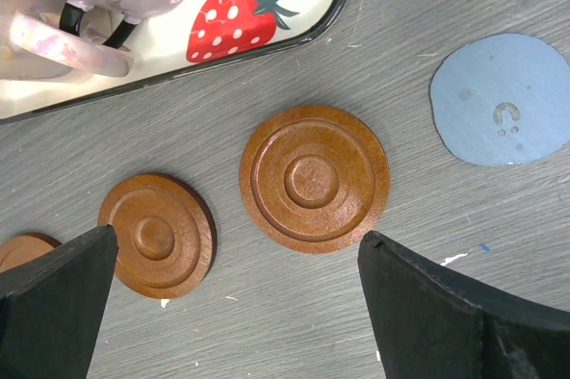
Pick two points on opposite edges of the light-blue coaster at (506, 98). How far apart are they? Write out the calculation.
Actual span ≈ 8.4 cm
Edges: (484, 39), (528, 162)
Apparent span = √((528 − 484)² + (162 − 39)²) = 131 px
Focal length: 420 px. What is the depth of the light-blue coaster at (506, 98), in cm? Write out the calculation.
Distance = focal length × actual span / apparent span = 420 × 8.4 / 131 = 26.9 cm
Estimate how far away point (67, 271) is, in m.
0.109
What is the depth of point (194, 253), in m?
0.344
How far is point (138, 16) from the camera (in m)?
0.308
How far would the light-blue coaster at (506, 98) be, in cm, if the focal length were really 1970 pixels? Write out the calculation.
Distance = focal length × actual span / apparent span = 1970 × 8.4 / 131 = 126.3 cm
